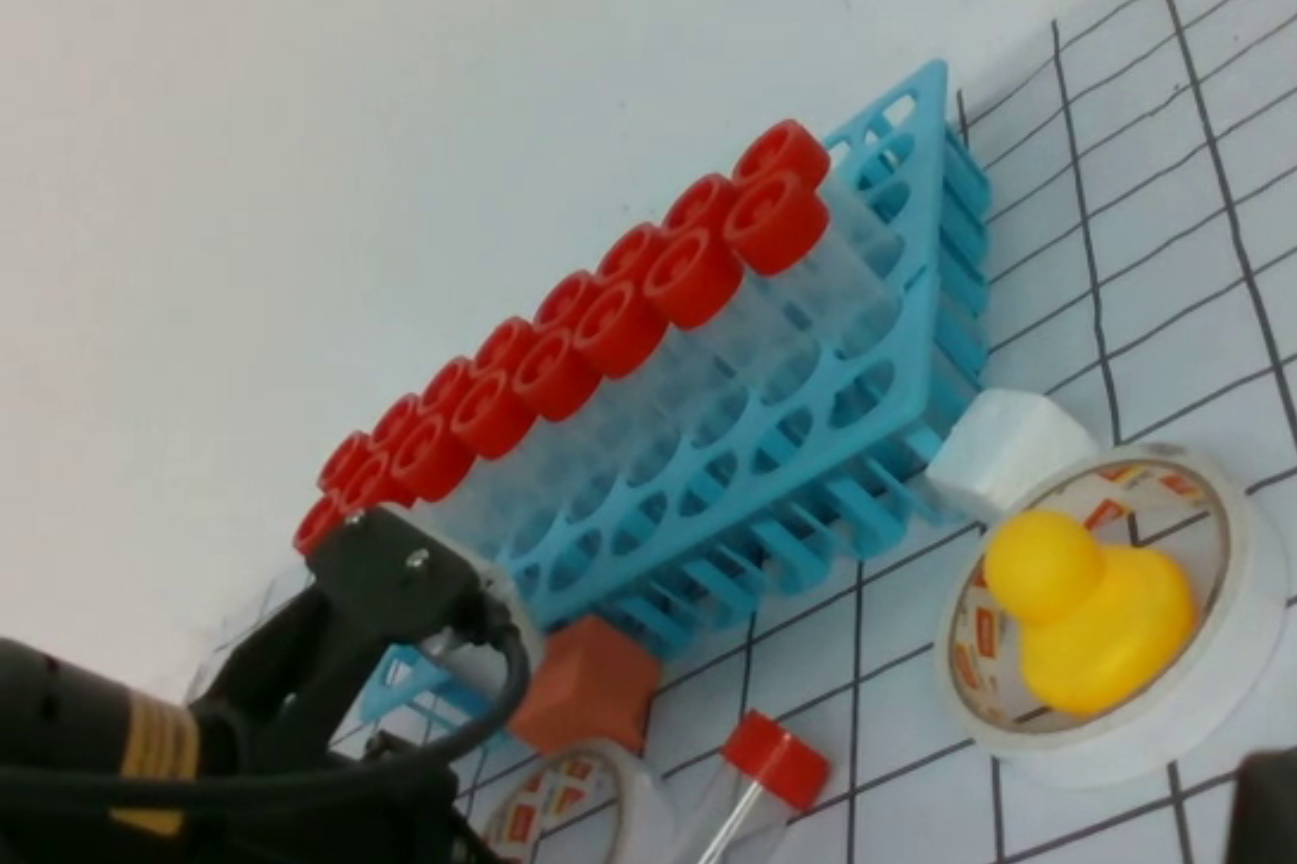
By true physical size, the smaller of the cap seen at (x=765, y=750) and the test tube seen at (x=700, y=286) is the cap.
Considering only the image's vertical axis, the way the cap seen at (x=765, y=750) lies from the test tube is down.
